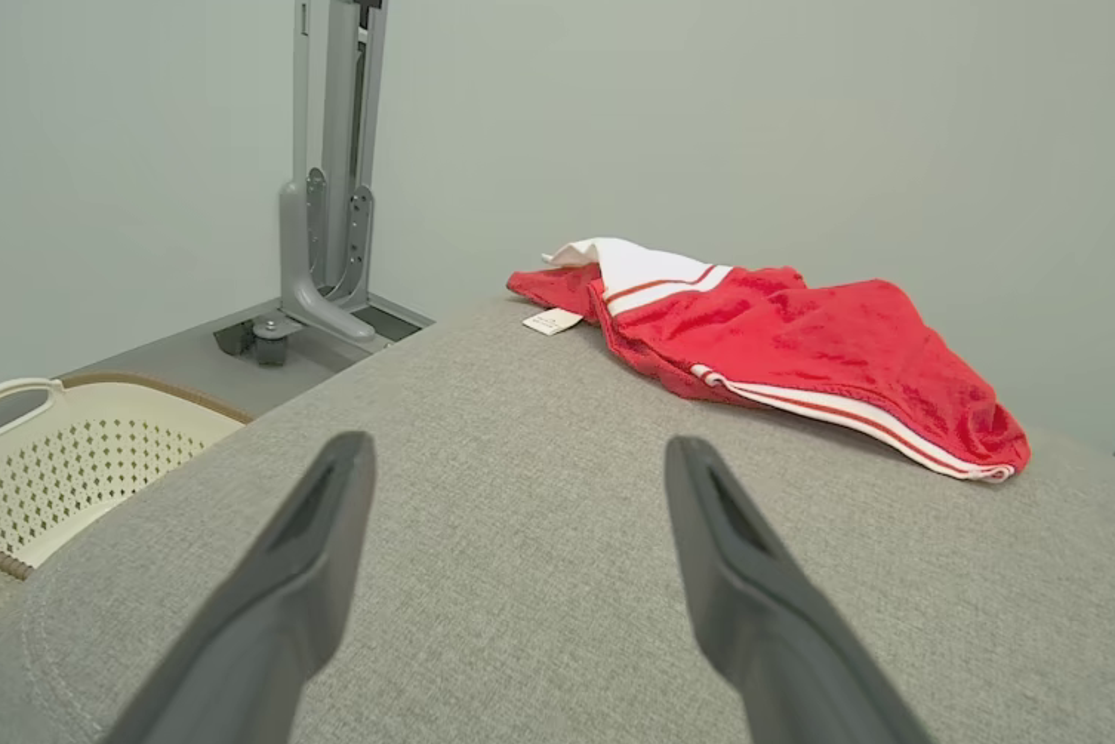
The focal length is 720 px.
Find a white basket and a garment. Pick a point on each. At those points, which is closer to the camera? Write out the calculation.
White basket: at (12, 489), depth ≈ 66.3 cm
Garment: at (742, 337), depth ≈ 44.3 cm
Depths: 44.3 < 66.3
Answer: garment
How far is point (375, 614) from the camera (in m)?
0.26
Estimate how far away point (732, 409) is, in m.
0.40
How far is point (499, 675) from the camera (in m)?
0.25
